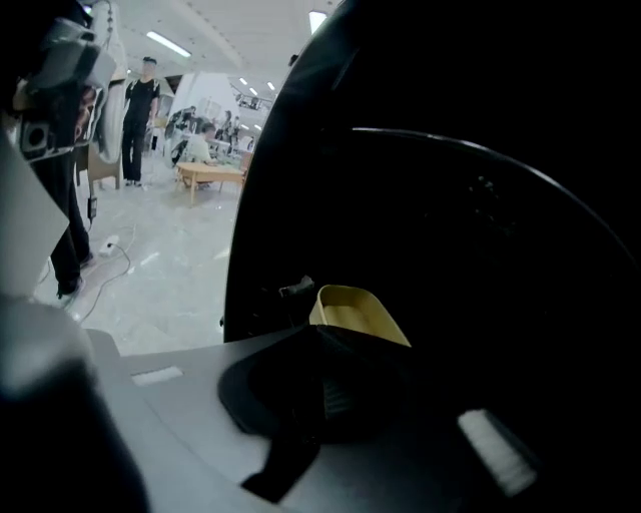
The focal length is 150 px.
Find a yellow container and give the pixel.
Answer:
[355, 310]

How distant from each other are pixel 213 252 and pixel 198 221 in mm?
589

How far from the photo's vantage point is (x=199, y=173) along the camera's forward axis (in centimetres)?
149.0

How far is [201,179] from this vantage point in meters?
1.596

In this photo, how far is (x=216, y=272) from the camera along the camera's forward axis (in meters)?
1.025

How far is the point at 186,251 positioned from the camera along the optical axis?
3.326 ft

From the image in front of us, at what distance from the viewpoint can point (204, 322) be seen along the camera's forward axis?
693 millimetres

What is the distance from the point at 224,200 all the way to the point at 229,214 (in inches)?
19.71

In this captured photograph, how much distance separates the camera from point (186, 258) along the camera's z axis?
3.187ft

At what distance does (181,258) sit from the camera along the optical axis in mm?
945

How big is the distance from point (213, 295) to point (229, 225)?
3.387ft

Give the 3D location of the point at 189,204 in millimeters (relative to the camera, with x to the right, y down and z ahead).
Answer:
(-1678, -626, 1573)

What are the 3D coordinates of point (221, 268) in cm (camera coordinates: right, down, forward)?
(-77.1, 12.0, 108.4)

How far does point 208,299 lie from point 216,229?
922 millimetres

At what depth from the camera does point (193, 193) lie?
153.8 centimetres
